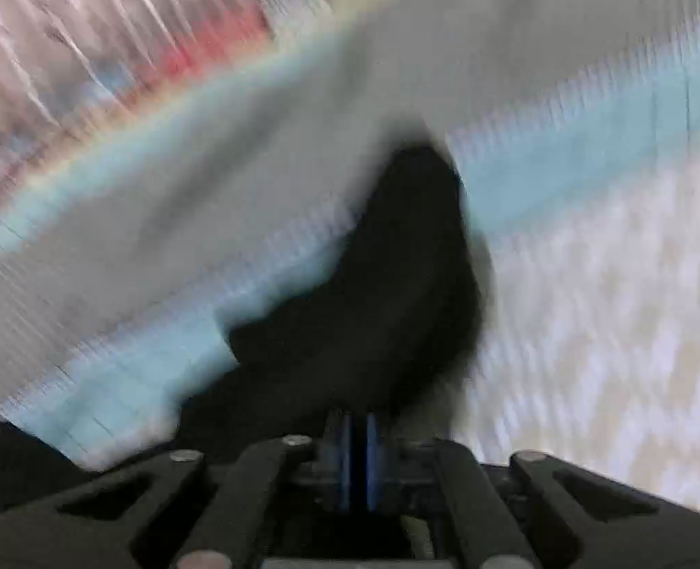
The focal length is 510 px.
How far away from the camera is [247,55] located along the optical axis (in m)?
0.42

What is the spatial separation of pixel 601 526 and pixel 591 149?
22.9 centimetres

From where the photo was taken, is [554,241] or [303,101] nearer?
[554,241]

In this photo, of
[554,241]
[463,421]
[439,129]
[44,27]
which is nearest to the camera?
[463,421]

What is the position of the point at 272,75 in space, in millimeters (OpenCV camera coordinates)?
(-63, -168, 386)

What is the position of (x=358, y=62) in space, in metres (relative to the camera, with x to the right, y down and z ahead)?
(0.006, -0.164, 0.355)

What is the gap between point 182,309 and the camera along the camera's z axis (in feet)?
1.04

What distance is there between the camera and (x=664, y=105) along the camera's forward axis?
9.30 inches

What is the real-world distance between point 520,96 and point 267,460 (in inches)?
11.20

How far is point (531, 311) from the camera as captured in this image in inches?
7.19

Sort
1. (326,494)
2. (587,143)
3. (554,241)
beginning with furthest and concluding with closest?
(587,143)
(554,241)
(326,494)

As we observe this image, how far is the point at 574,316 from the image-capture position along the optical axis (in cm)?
17.0

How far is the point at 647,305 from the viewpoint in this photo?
6.19 inches

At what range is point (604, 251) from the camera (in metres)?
0.19

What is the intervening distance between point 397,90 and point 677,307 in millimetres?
243

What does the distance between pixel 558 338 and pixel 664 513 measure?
0.369 feet

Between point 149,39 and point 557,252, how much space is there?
40.95 inches

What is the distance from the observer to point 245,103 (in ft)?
1.27

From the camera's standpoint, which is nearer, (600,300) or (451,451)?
(451,451)

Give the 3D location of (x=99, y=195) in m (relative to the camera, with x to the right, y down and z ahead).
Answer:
(-0.234, -0.084, 0.434)

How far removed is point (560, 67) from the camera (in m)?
0.29

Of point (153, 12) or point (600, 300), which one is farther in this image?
point (153, 12)

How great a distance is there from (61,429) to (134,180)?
0.742ft
